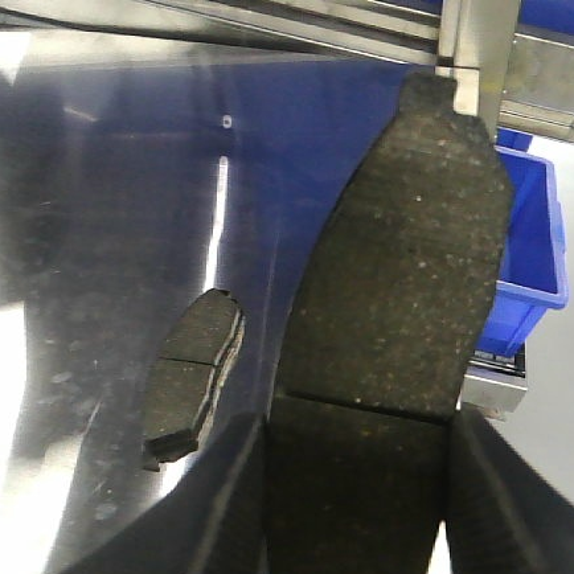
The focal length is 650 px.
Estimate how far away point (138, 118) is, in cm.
52.0
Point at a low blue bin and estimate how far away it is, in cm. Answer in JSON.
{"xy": [529, 261], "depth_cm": 117.7}
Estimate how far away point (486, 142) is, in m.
0.121
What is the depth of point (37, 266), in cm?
40.9
